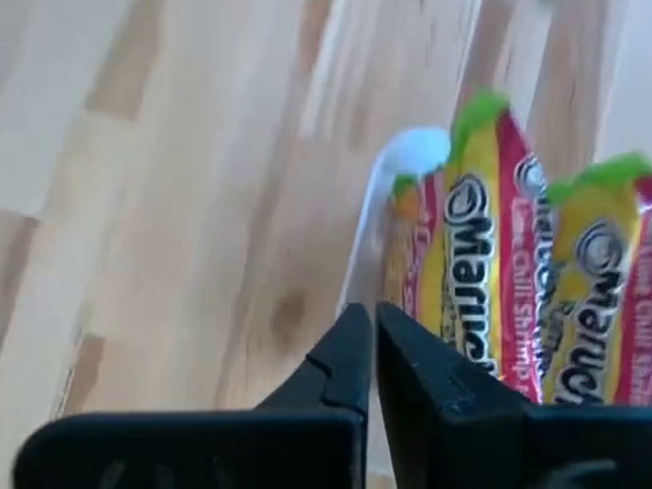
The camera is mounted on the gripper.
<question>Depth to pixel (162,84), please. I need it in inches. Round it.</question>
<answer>10 in</answer>
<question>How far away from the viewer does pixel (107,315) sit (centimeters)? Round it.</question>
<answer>26 cm</answer>
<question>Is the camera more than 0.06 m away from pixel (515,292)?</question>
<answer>yes</answer>
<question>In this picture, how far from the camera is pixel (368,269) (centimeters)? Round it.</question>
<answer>26 cm</answer>
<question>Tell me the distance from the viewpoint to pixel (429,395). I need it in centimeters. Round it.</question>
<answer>6 cm</answer>
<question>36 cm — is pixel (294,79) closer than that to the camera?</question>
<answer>yes</answer>
